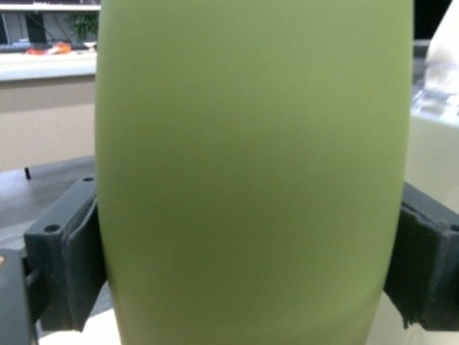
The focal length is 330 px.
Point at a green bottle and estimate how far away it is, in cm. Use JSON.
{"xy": [254, 71], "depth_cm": 5.0}
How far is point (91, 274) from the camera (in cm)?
7.7
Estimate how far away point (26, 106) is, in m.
1.199
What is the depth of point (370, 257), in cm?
6.6
